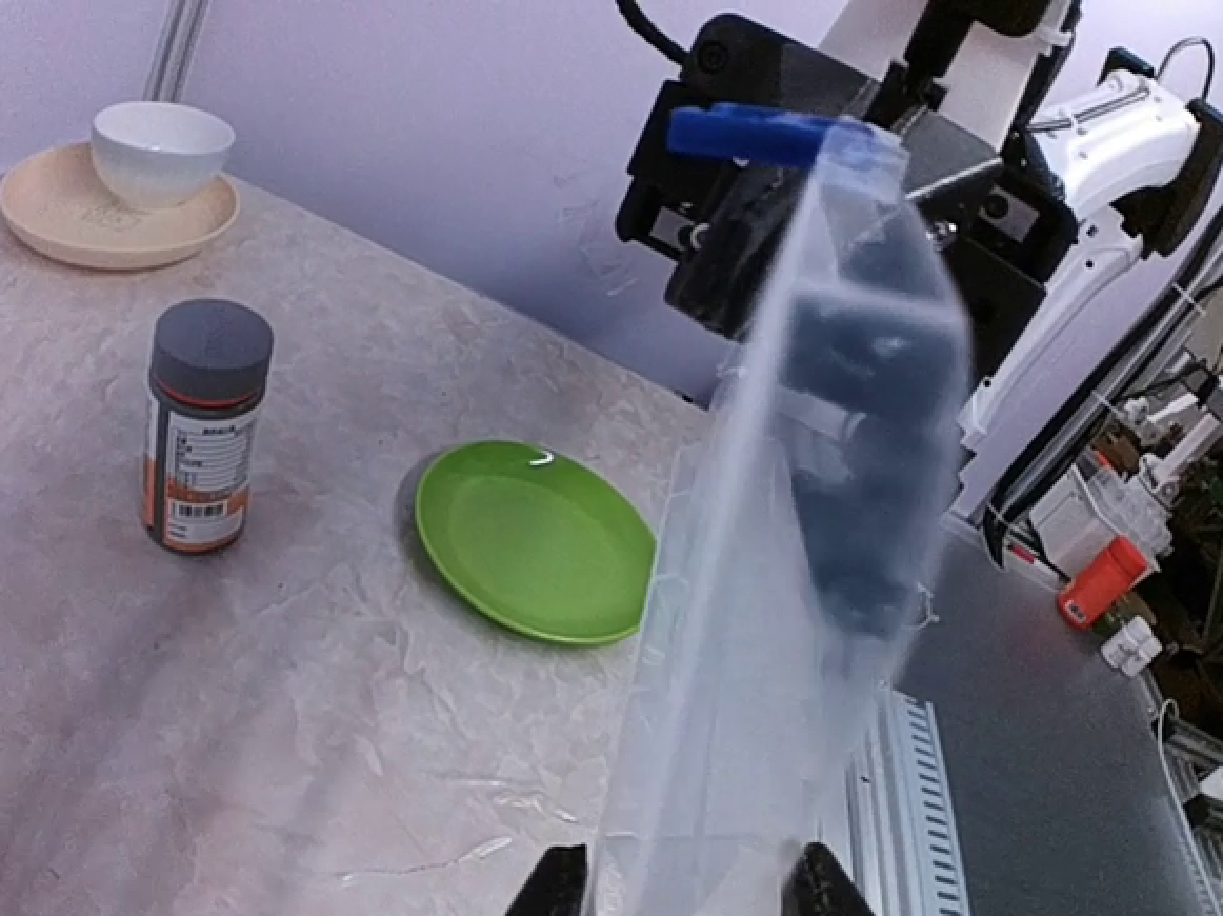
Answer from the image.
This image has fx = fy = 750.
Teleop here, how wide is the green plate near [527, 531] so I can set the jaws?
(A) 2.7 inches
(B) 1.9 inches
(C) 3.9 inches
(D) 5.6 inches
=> (D) 5.6 inches
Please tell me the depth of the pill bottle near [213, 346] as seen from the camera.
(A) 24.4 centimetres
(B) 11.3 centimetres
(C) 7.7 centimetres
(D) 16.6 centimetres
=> (A) 24.4 centimetres
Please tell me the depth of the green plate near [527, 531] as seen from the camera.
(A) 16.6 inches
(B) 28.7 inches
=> (A) 16.6 inches
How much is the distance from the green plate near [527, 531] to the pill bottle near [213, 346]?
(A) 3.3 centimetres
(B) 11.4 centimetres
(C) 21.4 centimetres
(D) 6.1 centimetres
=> (C) 21.4 centimetres
